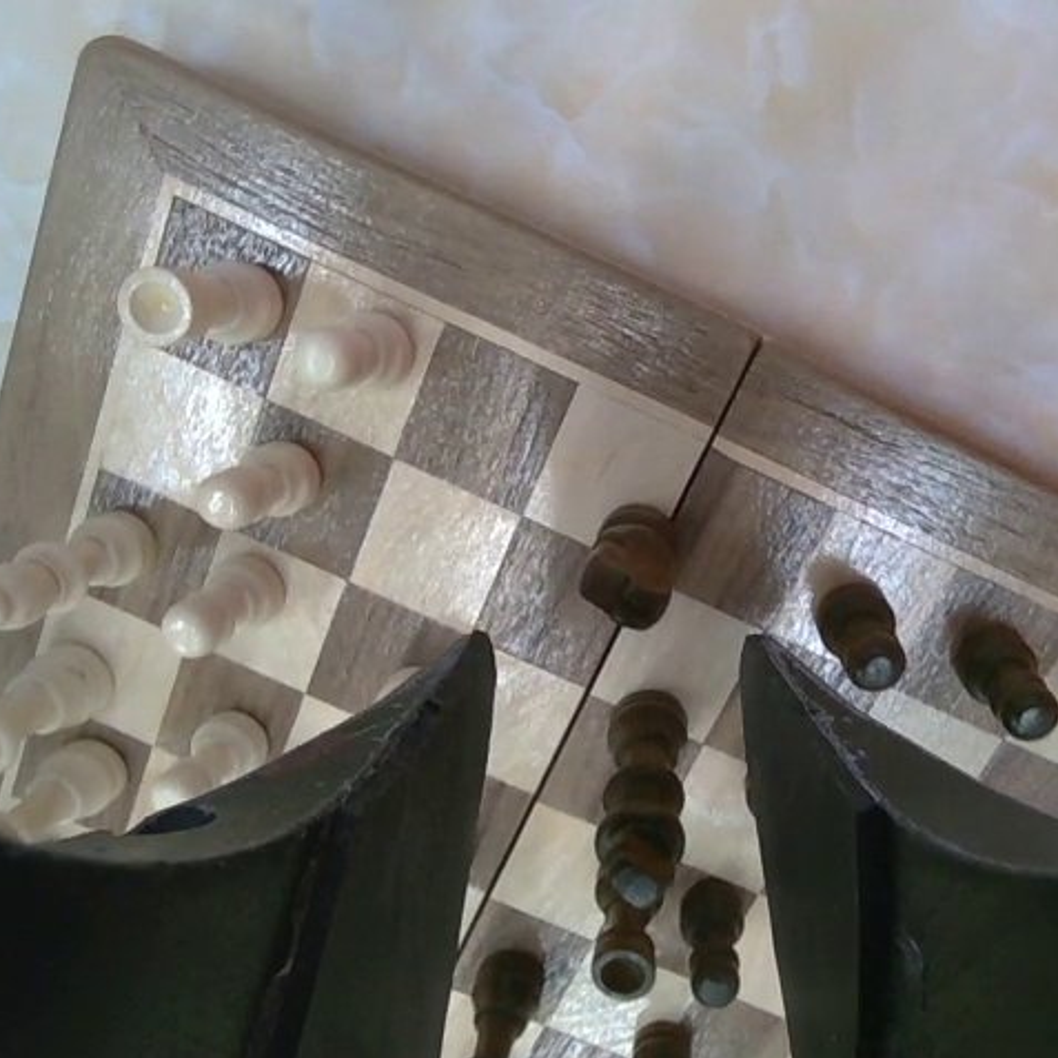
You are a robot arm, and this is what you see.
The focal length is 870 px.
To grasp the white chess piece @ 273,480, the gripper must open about 1 centimetre.
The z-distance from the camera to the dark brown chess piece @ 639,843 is 15 centimetres.
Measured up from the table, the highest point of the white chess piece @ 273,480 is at 5 centimetres.
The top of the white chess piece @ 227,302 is 6 centimetres above the table.
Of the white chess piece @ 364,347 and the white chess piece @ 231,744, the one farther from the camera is the white chess piece @ 231,744.
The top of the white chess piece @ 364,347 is 5 centimetres above the table.
